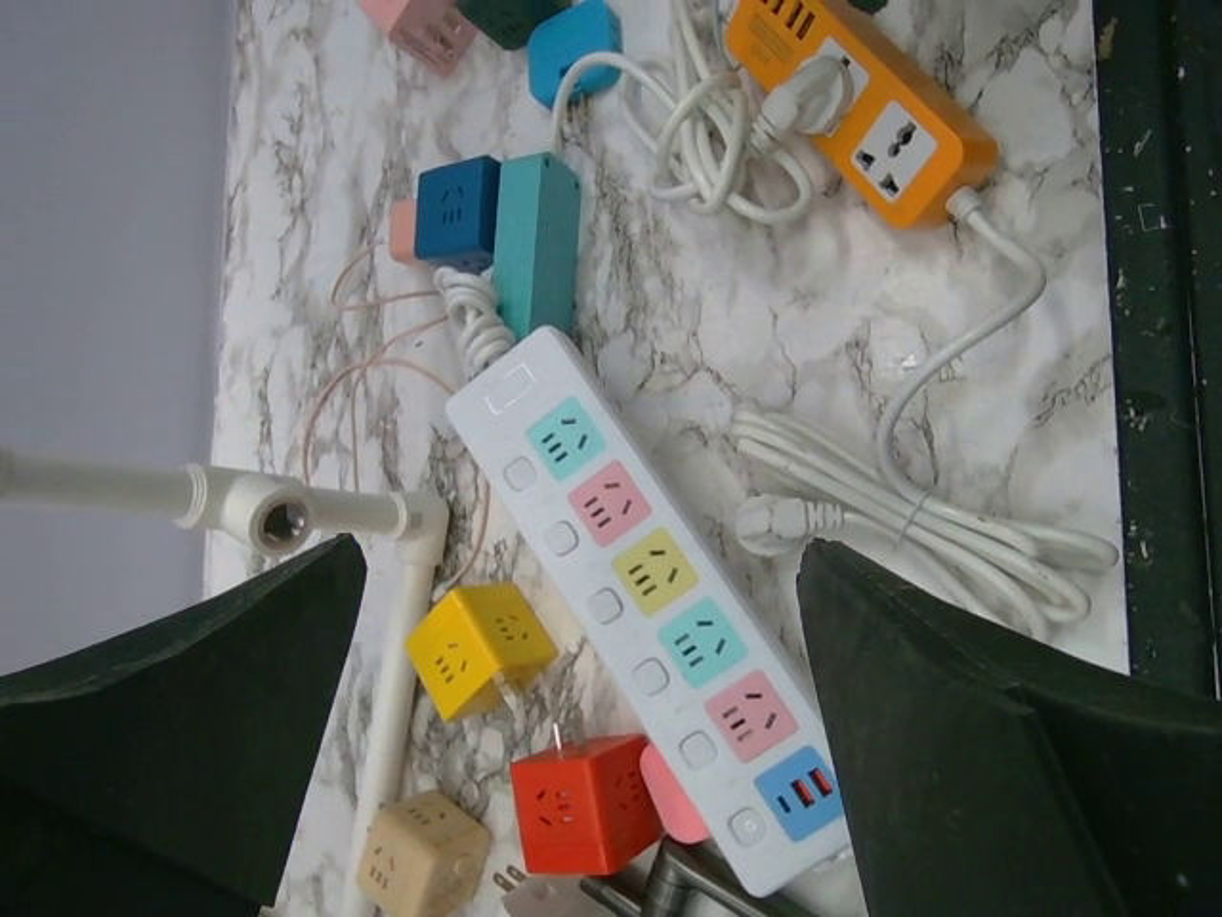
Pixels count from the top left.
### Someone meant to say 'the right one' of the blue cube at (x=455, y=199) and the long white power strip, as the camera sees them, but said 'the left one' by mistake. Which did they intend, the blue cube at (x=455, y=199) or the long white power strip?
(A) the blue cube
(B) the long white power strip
B

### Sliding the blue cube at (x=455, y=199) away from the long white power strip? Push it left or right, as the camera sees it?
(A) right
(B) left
B

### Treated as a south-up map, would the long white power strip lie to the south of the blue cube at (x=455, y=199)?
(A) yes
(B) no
B

